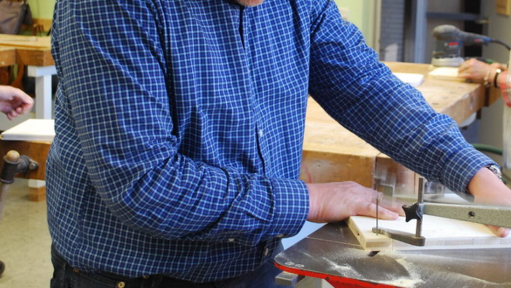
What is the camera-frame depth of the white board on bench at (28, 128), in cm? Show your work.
Opposite edges: (1, 133), (54, 134)
Real span across the line of sight ≈ 17.9 cm
Span in the image = sqrt((54 - 1)^2 + (134 - 133)^2) = 53 px
Focal length ≈ 720 px
Distance from the camera = focal length * real span / span in the image = 720 * 17.9 / 53 = 243.2 cm
